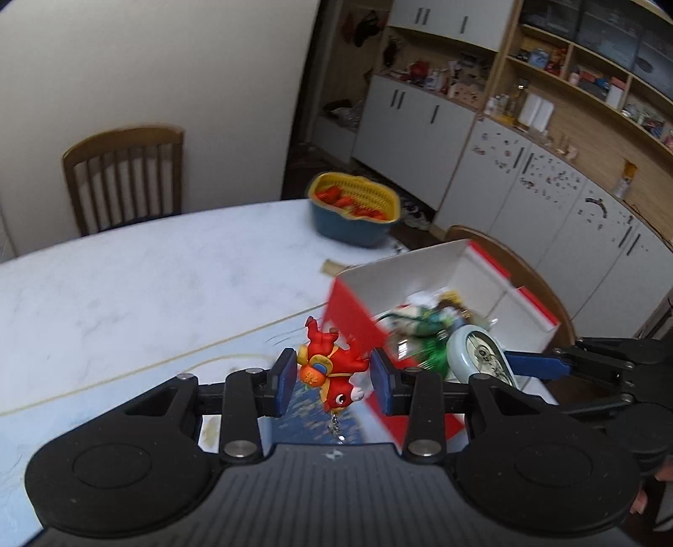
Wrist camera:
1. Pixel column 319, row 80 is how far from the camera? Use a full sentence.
From the lens, pixel column 319, row 80 is about 2.67 m away.
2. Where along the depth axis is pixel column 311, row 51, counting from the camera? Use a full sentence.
The estimated depth of pixel column 311, row 51 from the camera is 2.55 m.
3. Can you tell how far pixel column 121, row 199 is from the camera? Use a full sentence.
Pixel column 121, row 199 is at a depth of 0.95 m.
